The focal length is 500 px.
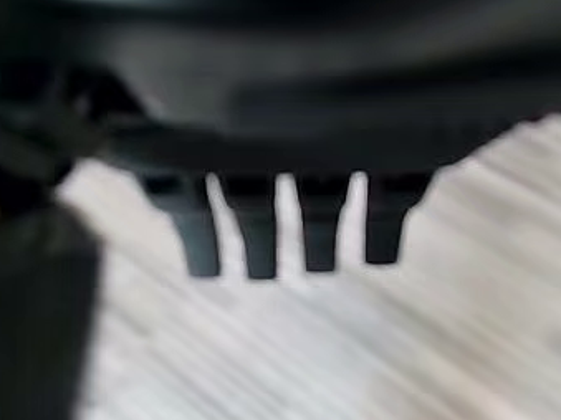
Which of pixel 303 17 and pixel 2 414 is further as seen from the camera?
pixel 2 414

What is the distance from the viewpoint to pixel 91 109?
65 mm

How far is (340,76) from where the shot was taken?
0.057 meters

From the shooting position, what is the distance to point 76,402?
0.090 meters

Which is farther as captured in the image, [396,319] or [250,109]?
[396,319]

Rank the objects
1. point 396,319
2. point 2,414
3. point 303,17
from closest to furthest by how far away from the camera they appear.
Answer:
point 303,17
point 2,414
point 396,319

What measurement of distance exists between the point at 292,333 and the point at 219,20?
21.43 inches

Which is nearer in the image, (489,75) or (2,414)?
(489,75)

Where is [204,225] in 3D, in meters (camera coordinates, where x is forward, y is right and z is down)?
(0.132, -0.020, 0.004)

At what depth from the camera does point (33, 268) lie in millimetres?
68

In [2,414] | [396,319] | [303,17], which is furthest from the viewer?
[396,319]

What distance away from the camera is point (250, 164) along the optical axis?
8.4 centimetres

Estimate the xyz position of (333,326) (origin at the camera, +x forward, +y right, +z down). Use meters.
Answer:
(0.558, 0.061, 0.134)

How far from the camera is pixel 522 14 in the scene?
0.167 feet

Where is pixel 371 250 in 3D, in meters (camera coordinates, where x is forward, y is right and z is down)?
(0.140, 0.026, 0.012)

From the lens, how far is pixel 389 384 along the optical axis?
516mm

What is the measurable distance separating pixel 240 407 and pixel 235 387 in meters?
0.024

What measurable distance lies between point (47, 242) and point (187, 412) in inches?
22.30

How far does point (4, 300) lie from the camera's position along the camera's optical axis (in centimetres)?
6.9

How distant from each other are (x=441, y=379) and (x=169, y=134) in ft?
1.649

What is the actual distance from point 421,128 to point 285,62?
26 mm

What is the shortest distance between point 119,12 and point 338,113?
0.026m

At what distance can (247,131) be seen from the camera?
69 millimetres
